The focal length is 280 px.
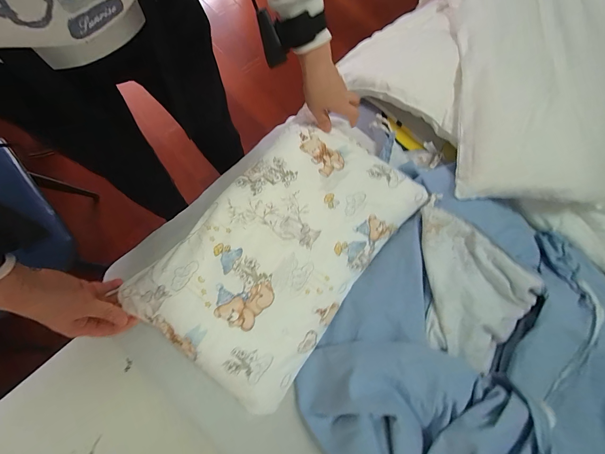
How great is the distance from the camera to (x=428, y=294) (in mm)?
438

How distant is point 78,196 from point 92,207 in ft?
0.194

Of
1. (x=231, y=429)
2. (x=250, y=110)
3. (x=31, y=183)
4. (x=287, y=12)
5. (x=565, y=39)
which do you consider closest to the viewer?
(x=287, y=12)

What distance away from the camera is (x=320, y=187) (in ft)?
1.560

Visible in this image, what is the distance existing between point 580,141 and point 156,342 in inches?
31.94

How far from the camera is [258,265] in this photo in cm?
43.3

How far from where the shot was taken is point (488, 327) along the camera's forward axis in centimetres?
43.0

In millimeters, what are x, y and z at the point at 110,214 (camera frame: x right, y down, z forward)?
(-726, -46, 1067)

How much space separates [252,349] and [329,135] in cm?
37.7

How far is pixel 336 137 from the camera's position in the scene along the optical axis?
1.692ft

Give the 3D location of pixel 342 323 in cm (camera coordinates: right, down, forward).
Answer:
(6.7, 16.1, 47.1)

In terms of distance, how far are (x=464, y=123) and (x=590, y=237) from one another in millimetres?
328

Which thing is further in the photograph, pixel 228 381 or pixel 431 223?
pixel 431 223

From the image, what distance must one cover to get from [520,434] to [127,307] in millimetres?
548

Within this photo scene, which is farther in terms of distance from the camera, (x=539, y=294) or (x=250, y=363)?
(x=539, y=294)

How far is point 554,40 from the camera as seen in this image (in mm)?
556

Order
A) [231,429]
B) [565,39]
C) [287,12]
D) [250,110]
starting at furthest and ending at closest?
[250,110]
[565,39]
[231,429]
[287,12]

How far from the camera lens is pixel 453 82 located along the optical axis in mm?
541

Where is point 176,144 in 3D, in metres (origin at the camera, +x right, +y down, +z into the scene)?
(-0.514, -0.334, 1.146)

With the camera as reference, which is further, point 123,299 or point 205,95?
point 205,95

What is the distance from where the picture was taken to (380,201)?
1.575ft

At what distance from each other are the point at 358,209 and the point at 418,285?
15.3cm

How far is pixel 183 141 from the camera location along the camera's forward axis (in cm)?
115.3
